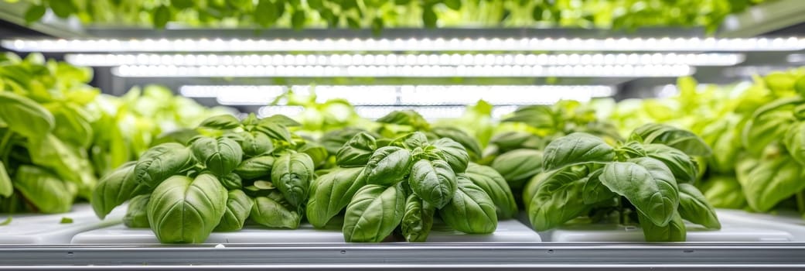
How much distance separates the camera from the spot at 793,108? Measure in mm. I'd estimate 930 millimetres.
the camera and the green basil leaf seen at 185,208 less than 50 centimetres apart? No
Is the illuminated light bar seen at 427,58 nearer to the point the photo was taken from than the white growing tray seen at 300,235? No
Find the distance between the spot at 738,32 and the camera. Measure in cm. Around 129.1 centimetres.
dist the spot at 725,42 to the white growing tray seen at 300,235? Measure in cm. Approximately 79.5 centimetres.
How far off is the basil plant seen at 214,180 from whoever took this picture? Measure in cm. I'd estimate 77.8 centimetres.
